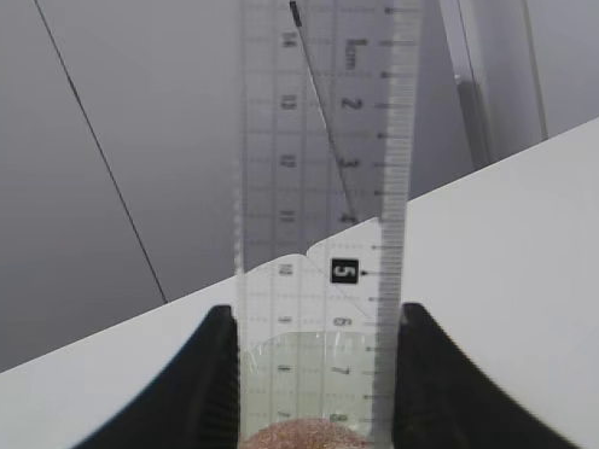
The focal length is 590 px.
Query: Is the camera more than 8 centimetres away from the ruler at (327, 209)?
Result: yes
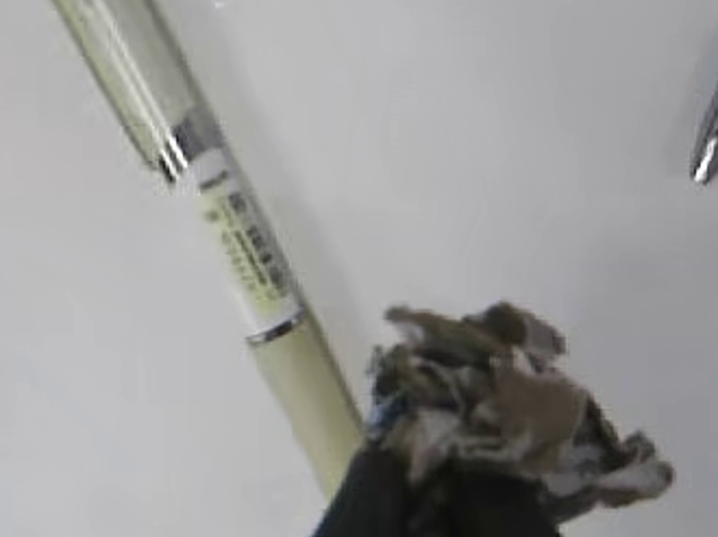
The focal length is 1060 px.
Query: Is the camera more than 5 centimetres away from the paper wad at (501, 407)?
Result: yes
